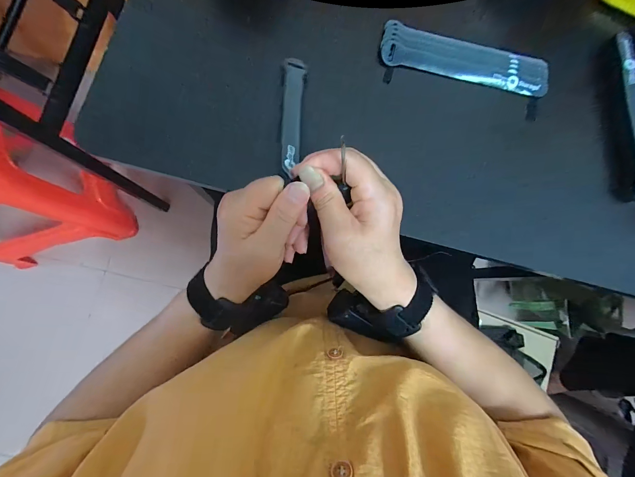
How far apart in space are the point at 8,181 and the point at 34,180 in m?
0.055

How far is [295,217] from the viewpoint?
23.8 cm

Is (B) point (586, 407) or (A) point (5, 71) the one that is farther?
(B) point (586, 407)

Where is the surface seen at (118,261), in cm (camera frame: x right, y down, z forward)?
(-71.4, 8.3, 106.6)

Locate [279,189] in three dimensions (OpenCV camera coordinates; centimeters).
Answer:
(-3.0, -4.0, 23.8)

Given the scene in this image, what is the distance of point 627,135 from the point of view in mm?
341

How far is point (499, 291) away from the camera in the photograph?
99.6cm

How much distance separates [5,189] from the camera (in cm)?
65.6

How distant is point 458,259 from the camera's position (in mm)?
535

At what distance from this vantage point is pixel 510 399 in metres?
0.273

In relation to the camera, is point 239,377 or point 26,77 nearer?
point 239,377

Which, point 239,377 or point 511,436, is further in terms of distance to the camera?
point 511,436

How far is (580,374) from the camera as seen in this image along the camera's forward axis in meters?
1.075

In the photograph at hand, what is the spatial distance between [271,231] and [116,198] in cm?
88.8

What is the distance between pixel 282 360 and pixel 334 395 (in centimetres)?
4.8

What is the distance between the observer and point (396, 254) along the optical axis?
0.248m

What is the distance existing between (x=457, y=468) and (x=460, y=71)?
39.0 cm

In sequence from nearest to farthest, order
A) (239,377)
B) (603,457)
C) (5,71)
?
(239,377) < (5,71) < (603,457)

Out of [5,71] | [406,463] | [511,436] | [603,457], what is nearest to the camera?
[406,463]

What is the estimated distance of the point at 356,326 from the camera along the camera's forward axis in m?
0.292

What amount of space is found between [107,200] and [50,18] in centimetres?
71.4

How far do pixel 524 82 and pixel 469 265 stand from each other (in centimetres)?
29.4

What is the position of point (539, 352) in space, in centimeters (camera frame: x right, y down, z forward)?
(50.7, 26.0, 67.6)
